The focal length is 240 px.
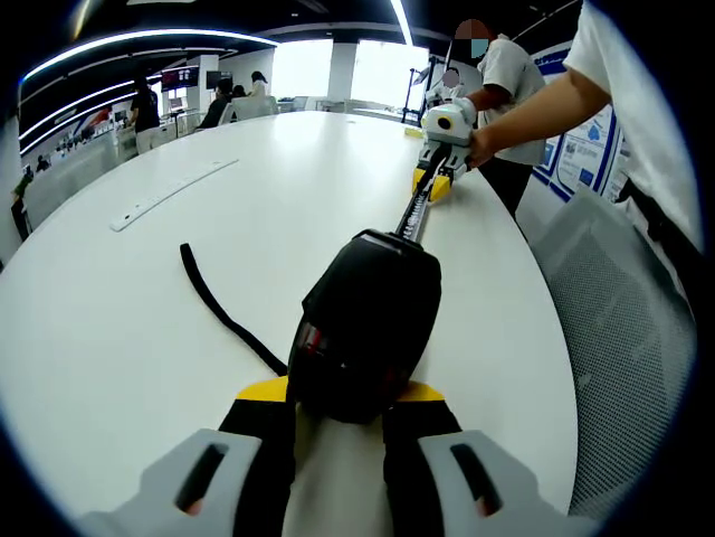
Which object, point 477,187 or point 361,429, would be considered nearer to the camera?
point 361,429

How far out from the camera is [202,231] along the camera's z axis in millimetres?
225

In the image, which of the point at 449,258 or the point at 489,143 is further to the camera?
the point at 489,143

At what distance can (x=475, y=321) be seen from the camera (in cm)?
17.9

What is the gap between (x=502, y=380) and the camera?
0.138 meters

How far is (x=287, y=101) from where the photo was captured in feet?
14.277

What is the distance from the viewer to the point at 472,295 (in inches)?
7.95

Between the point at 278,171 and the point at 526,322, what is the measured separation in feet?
1.393

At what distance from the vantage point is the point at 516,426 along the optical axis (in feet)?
0.356

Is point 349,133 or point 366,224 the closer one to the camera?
point 366,224

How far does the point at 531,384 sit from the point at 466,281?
12.2 centimetres

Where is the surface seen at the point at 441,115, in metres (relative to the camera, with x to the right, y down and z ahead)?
(0.148, -0.252, 0.291)

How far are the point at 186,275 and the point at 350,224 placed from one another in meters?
0.182

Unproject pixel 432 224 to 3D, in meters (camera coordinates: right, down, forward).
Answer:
(0.111, -0.066, 0.293)

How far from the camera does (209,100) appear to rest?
258.4 cm

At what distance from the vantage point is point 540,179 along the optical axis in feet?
5.001

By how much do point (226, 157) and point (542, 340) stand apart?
634mm
